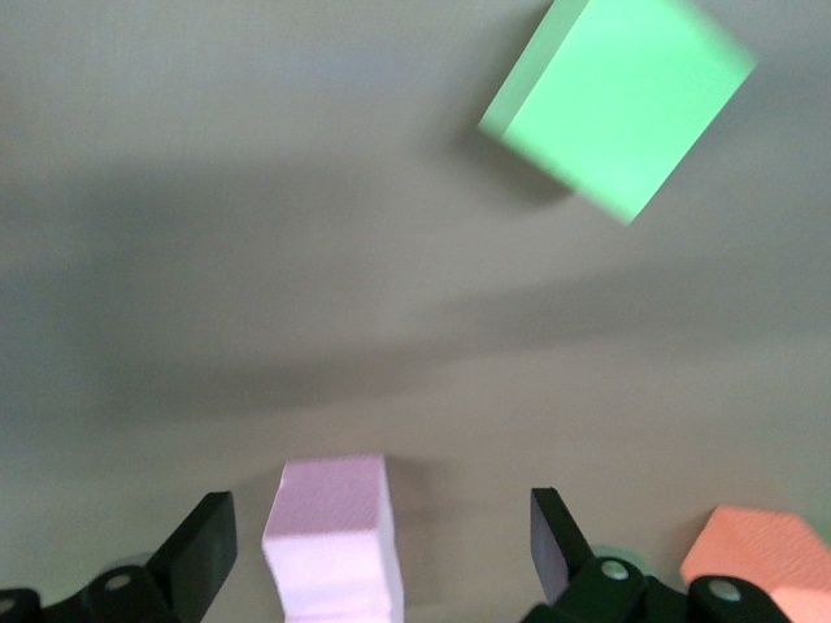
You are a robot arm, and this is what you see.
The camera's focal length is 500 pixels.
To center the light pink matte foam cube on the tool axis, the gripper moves three centimetres to the left and six centimetres down.
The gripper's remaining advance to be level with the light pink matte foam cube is eight centimetres.
